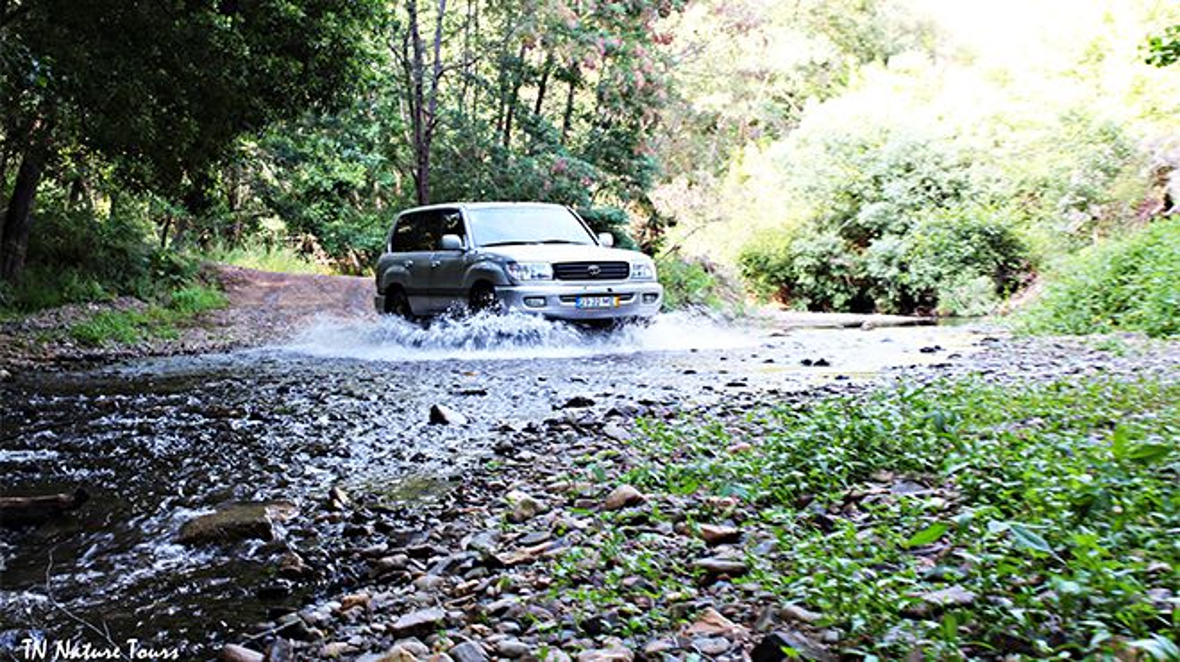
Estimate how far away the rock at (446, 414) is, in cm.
572.3
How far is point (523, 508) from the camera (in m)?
3.476
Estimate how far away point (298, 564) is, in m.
2.986
